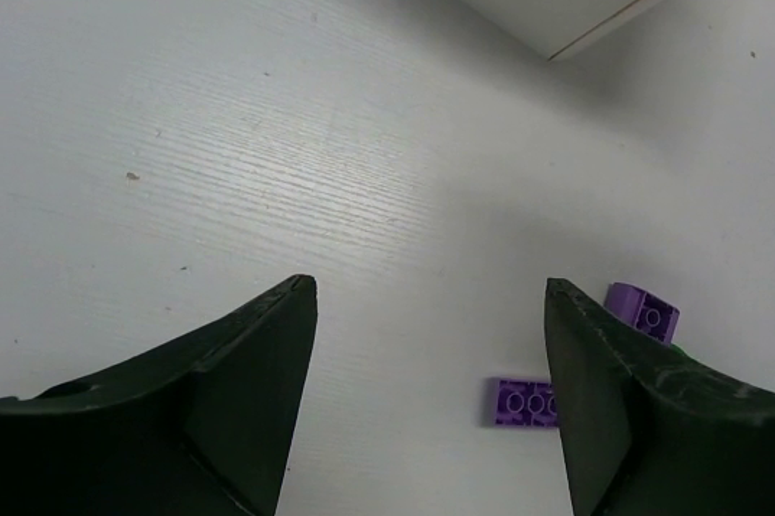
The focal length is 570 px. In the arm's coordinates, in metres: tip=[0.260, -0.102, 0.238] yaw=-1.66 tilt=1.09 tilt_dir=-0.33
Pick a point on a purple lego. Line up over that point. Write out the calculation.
Purple lego: at (647, 313)
Where the gripper would land: (291, 302)
Gap right in the image ≈ 0.258 m
Gap up in the image ≈ -0.007 m
Image right, in the arm's axes = (cos(yaw), sin(yaw)) = (cos(-1.66), sin(-1.66)) = (-0.089, -0.996)
Image up, in the arm's axes = (-sin(yaw), cos(yaw)) = (0.996, -0.089)
Move = gap right × image right + gap up × image up = 0.258 × (-0.089, -0.996) + (-0.007) × (0.996, -0.089) = (-0.030, -0.256) m
Target = tip + move = (0.260, -0.102) + (-0.030, -0.256) = (0.230, -0.358) m
Length of the move = √((-0.030)² + (-0.256)²) = 0.258 m
Lined up before moving (within 0.02 m)? 0.258 ≥ 0.02, so no
